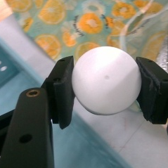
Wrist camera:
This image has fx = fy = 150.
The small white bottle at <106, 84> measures 4 cm across.
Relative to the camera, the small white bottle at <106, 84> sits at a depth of 8 cm.
